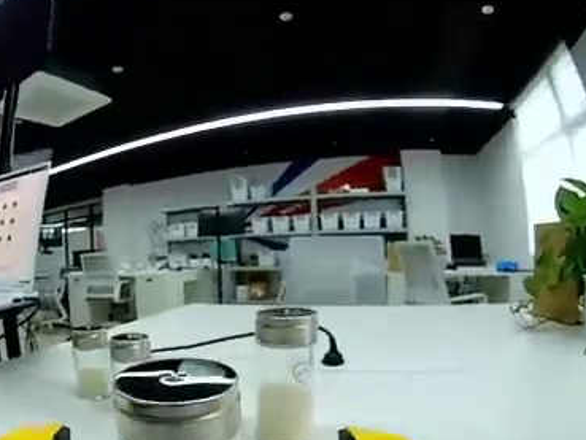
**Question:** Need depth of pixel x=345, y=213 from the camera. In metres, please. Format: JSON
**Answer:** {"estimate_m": 5.08}

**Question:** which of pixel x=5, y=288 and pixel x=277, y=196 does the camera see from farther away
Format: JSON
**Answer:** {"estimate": "pixel x=277, y=196"}

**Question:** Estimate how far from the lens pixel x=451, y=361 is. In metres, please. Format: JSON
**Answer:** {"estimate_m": 0.48}

